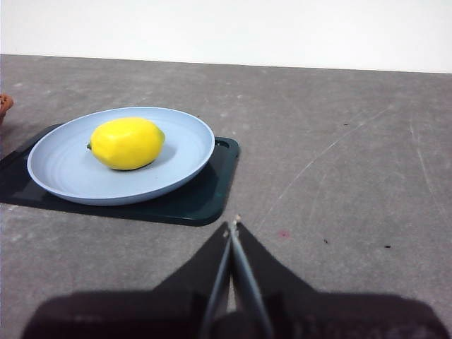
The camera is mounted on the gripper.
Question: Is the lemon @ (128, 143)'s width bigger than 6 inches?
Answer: No

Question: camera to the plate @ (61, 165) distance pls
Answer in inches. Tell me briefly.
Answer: It's about 14.1 inches away.

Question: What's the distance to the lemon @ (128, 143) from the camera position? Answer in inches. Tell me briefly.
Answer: The depth is 12.8 inches.

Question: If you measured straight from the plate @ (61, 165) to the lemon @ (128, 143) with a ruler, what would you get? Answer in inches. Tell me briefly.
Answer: About 3.7 inches apart.

